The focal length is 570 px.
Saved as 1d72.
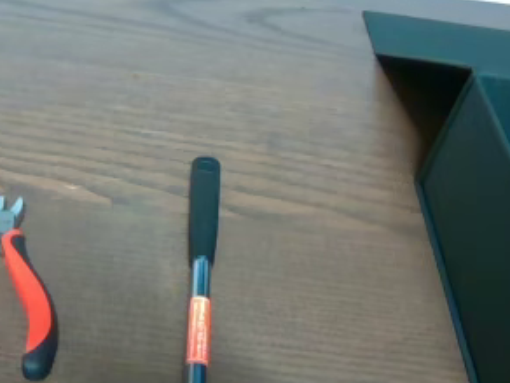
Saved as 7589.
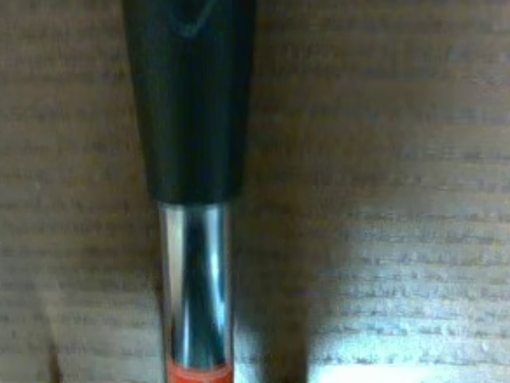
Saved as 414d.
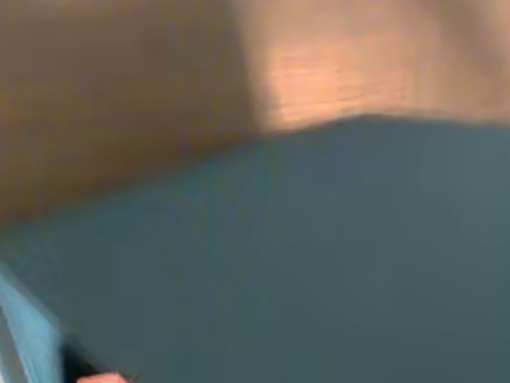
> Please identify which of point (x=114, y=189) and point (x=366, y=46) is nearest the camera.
point (x=114, y=189)
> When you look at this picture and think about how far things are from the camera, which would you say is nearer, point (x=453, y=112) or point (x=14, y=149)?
point (x=14, y=149)
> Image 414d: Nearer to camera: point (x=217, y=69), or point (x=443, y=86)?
point (x=217, y=69)
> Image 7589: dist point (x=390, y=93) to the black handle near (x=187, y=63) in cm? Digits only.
2.9
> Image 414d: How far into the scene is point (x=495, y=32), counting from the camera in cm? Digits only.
55.6
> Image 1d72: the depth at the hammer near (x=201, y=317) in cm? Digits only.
25.5
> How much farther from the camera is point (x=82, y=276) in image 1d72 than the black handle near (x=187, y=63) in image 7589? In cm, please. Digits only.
21.0
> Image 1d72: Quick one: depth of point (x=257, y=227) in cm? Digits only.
32.1
